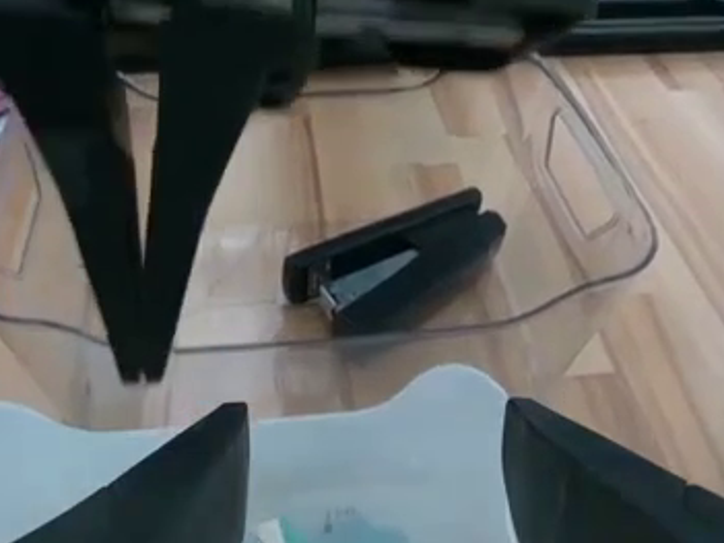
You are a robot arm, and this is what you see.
The black stapler @ 397,263 has a depth from the camera of 34.5 centimetres.
Point 436,399 is at a depth of 24.8 centimetres.
The Euclidean distance from the black stapler @ 397,263 to point 537,440 measures 25.6 centimetres.
From the lens, point 417,308 is about 34.0 centimetres away.
The depth at point 339,459 is 26.3 centimetres.
The range from the camera to point 13,480 is 22.7 centimetres.
Point 21,482 sits 23.0 centimetres from the camera.
